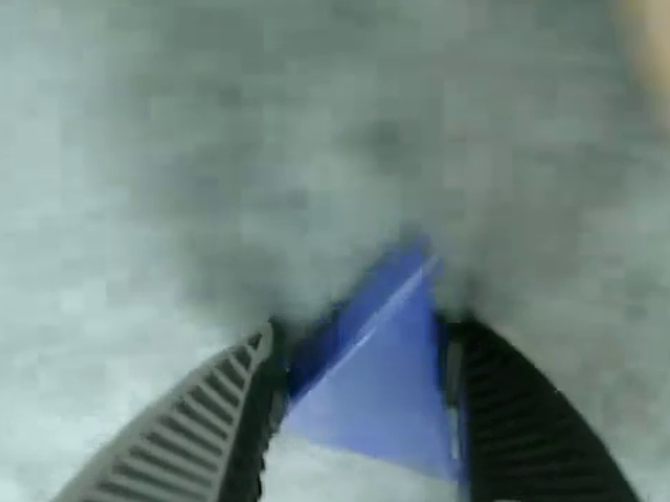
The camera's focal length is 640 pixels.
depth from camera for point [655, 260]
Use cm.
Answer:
11.4 cm
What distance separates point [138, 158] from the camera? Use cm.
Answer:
9.4 cm
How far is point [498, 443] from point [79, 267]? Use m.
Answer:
0.072 m
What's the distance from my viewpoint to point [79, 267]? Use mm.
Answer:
107 mm
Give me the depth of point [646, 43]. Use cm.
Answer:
8.6 cm
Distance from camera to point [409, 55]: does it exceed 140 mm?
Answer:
no
